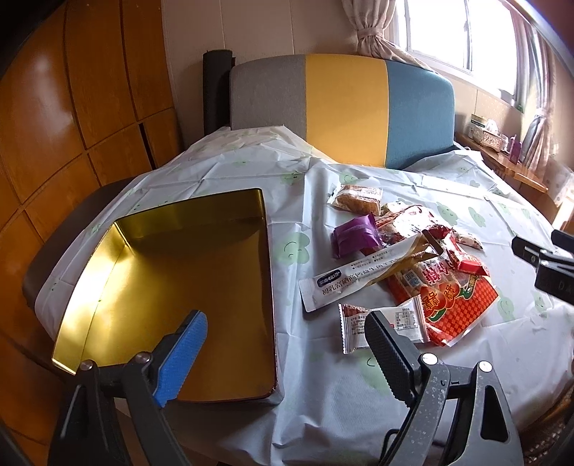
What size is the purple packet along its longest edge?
6.1 centimetres

